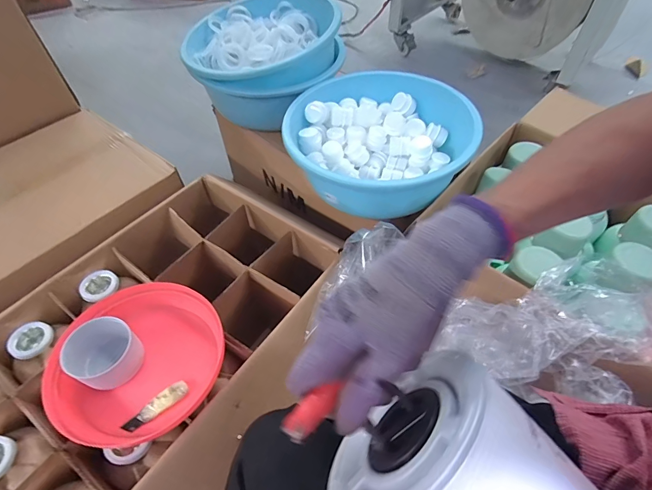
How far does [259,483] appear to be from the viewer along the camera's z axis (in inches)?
11.89

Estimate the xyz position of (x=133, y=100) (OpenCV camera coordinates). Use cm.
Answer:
(-75.2, -56.5, 152.1)

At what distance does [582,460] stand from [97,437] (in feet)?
1.787

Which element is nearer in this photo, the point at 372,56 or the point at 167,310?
the point at 167,310

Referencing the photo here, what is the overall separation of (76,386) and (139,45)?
1654 millimetres

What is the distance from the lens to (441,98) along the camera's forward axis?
0.758 metres

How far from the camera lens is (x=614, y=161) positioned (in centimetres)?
22.1

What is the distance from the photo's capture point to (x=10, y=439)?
0.510m

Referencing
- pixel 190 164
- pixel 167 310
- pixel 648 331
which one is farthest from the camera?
pixel 190 164

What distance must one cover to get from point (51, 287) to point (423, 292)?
681 mm

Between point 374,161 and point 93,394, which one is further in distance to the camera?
point 374,161

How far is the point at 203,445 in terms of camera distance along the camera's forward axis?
51.0 cm

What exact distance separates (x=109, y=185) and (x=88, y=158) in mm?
102

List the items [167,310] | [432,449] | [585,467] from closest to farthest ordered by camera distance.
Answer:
[432,449], [585,467], [167,310]

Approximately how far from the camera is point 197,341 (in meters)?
0.577

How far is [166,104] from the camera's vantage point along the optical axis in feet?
4.945

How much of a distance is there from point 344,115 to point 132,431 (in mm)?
646

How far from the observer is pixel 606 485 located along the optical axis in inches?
12.53

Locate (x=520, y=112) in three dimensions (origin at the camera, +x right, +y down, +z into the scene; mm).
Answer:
(719, -487, 1352)

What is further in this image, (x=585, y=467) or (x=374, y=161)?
(x=374, y=161)

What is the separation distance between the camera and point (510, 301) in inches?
22.34

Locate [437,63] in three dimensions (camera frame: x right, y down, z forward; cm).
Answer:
(52.5, -84.3, 173.4)

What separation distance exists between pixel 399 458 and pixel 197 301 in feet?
1.463
